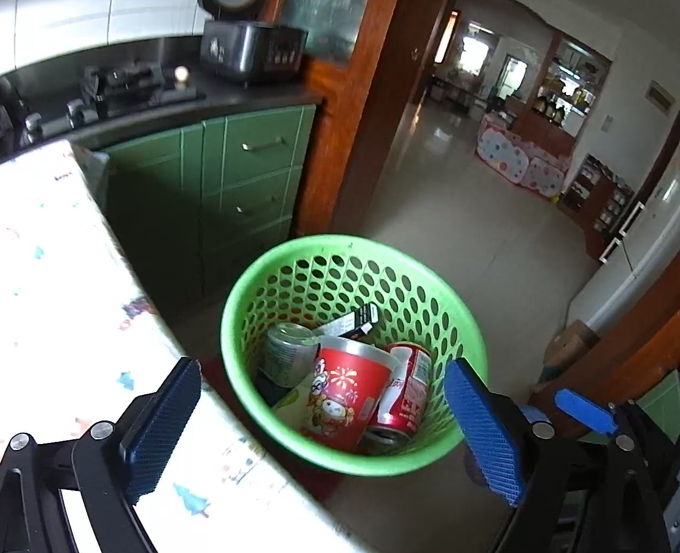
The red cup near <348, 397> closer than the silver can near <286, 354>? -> yes
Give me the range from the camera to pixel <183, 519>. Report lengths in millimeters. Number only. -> 143
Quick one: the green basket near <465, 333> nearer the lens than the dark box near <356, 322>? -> yes
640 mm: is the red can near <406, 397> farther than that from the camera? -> no
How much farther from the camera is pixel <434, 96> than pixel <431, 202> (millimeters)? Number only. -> 2588
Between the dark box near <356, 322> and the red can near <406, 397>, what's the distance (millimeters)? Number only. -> 127
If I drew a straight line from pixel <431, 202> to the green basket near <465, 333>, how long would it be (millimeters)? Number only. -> 2052
